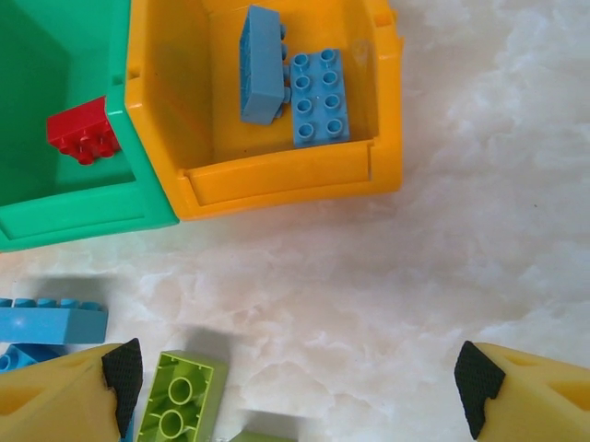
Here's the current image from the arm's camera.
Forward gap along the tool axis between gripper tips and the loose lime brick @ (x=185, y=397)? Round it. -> It's 6 cm.
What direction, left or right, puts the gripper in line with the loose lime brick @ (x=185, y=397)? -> For the loose lime brick @ (x=185, y=397), it's left.
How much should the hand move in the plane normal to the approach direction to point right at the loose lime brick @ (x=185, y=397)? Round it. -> Shift 6 cm left and 9 cm down.
